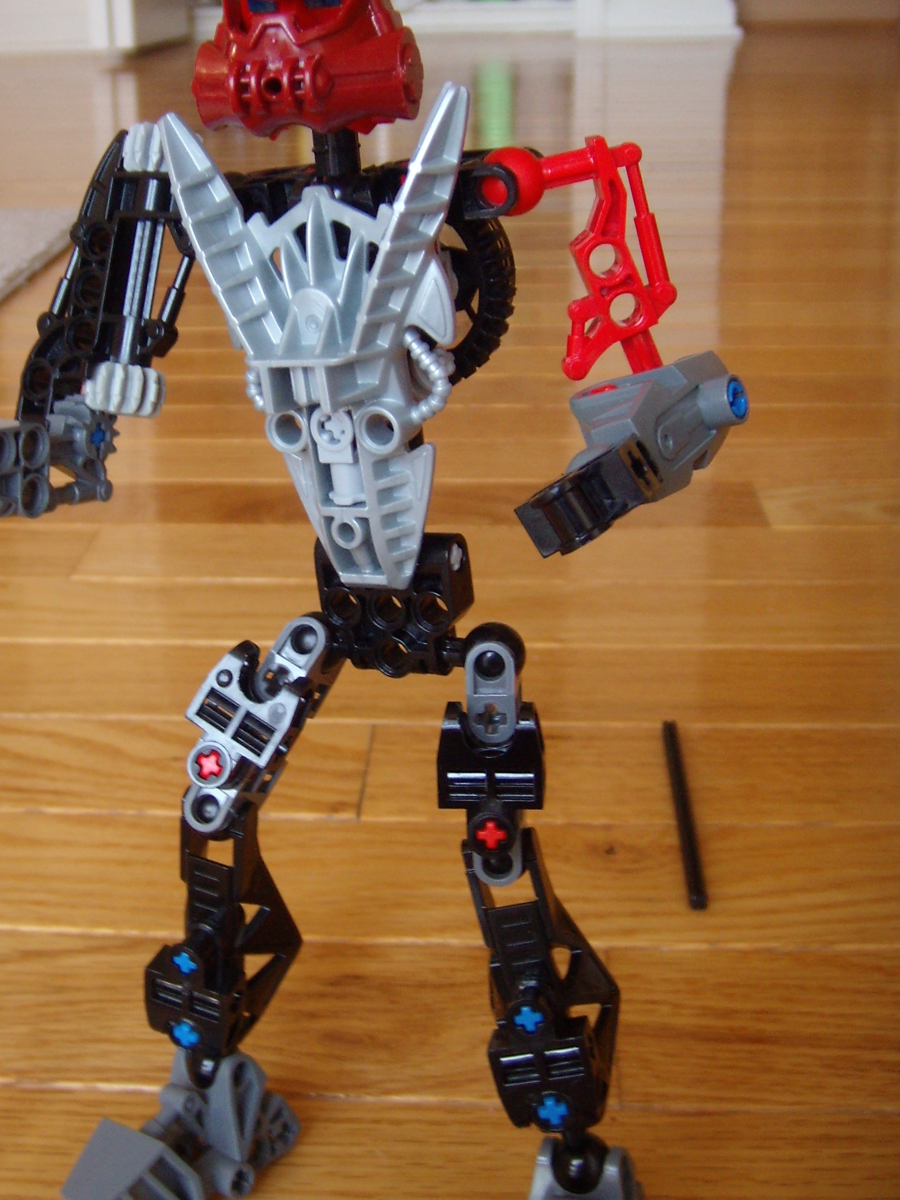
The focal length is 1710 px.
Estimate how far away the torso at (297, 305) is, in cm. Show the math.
Opposite edges: (167, 115), (404, 587)
Actual size ≈ 8.2 cm
Size in the image = √((404 - 167)² + (587 - 115)²) = 528 px
Distance from the camera = focal length × actual size / size in the image = 1710 × 8.2 / 528 = 26.6 cm
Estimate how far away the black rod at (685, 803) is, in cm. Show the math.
Opposite edges: (668, 720), (699, 910)
Actual size ≈ 5.0 cm
Size in the image = √((699 - 668)² + (910 - 720)²) = 193 px
Distance from the camera = focal length × actual size / size in the image = 1710 × 5.0 / 193 = 44.3 cm
